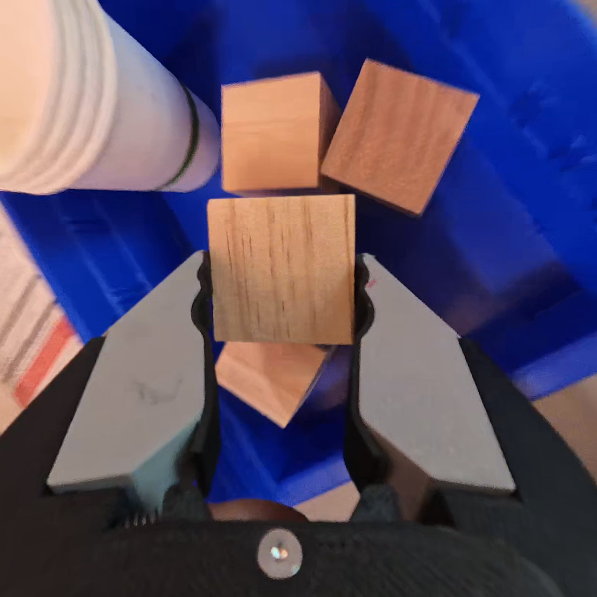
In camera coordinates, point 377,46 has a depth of twenty-one centimetres.
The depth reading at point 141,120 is sixteen centimetres.
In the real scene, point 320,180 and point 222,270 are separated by eight centimetres, point to point.
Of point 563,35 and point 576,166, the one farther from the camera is point 576,166.
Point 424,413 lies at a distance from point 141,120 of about seventeen centimetres.
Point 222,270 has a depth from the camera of thirteen centimetres.
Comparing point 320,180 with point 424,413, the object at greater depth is point 320,180.
